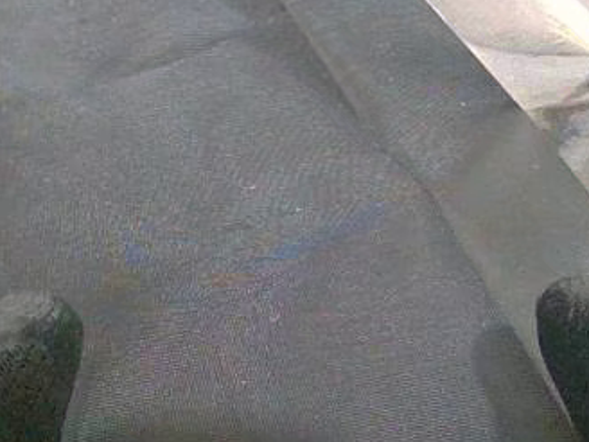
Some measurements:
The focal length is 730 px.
Q: Distance of the point at 573,403 from camera < 43 mm?
A: No.
Q: Which is the more distant of the point at 158,421 and the point at 225,223?
A: The point at 225,223.
Q: Depth to the point at 345,97, please.
A: 170 mm.
Q: the depth at the point at 318,15?
A: 195 mm.
